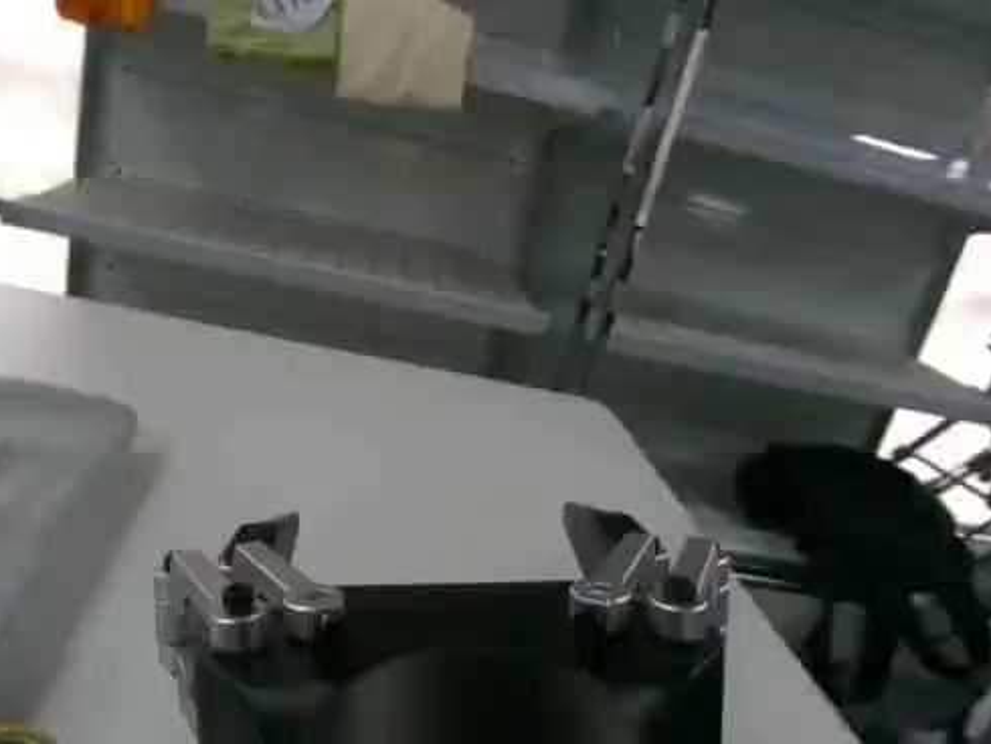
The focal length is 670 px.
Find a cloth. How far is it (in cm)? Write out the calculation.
Position in the image: (405, 37)
Edges: (341, 47), (468, 57)
Size in the image = √((468 - 341)² + (57 - 47)²) = 127 px
True size ≈ 18.8 cm
Depth = focal length · true size / size in the image = 670 · 18.8 / 127 = 99.2 cm
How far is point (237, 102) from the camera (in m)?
1.335
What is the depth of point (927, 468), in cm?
175.7
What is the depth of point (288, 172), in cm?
139.0
